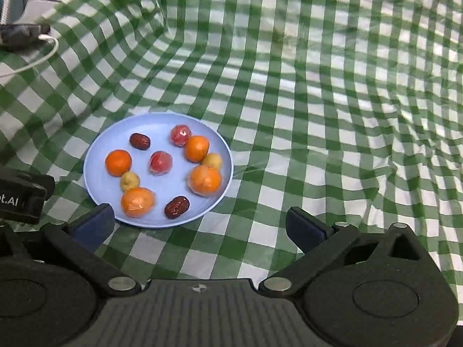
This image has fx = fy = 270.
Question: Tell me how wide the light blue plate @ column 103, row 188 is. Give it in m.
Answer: 0.200 m

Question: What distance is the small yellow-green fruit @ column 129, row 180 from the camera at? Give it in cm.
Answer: 32.4 cm

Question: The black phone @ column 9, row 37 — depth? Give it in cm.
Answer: 31.6 cm

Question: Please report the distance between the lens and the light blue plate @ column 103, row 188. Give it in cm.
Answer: 33.1 cm

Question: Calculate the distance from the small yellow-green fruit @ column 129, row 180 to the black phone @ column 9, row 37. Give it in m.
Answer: 0.308 m

